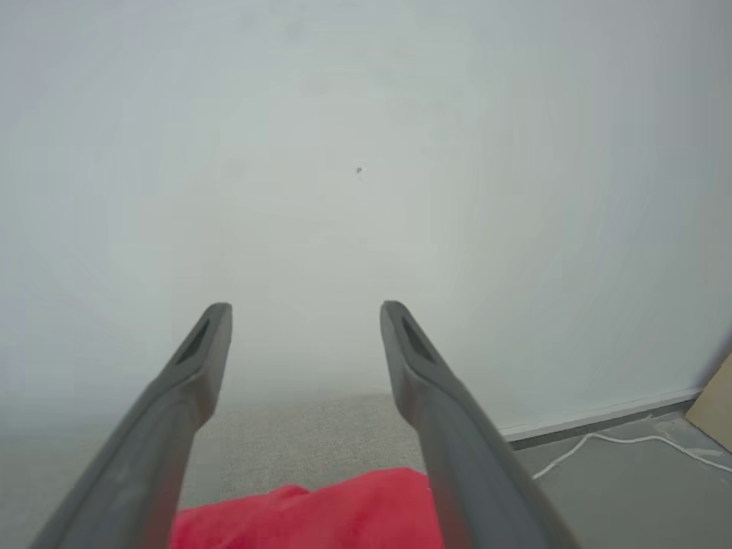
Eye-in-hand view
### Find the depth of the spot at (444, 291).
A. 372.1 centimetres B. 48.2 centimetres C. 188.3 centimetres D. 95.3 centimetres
B

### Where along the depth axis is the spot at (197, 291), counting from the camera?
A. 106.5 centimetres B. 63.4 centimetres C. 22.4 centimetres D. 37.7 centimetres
D

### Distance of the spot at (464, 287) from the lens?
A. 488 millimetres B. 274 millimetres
A

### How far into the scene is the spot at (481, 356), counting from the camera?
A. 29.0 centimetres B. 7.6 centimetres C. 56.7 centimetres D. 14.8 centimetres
C

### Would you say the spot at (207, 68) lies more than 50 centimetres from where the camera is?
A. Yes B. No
B

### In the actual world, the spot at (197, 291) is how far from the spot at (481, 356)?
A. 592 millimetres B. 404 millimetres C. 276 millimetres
B

